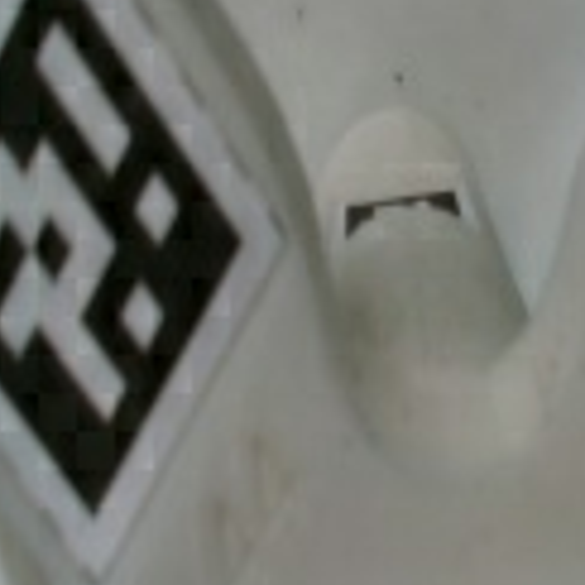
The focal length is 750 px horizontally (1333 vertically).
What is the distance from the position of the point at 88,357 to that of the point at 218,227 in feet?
0.041

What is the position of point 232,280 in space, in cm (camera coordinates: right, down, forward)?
(-0.5, -0.1, 6.4)

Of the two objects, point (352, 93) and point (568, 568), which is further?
point (352, 93)

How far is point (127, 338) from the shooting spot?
0.213ft

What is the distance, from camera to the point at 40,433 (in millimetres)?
67

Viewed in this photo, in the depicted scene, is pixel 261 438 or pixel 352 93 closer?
pixel 261 438

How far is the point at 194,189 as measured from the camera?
0.204 ft

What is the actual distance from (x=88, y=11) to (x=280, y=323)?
20 millimetres

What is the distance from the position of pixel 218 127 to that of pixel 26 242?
1.6cm

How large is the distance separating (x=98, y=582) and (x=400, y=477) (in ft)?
0.089

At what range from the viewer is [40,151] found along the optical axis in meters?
0.062

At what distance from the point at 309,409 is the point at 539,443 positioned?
0.81 inches

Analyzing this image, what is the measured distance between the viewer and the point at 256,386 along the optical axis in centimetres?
6.6

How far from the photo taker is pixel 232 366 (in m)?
0.066

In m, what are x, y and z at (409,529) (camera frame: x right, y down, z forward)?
(0.011, 0.012, 0.069)

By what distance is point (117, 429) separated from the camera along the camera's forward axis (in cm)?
6.7

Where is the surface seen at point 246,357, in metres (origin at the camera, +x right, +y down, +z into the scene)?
(-0.004, 0.003, 0.065)

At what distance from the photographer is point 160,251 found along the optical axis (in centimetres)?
6.3

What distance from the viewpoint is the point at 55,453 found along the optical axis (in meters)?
0.067
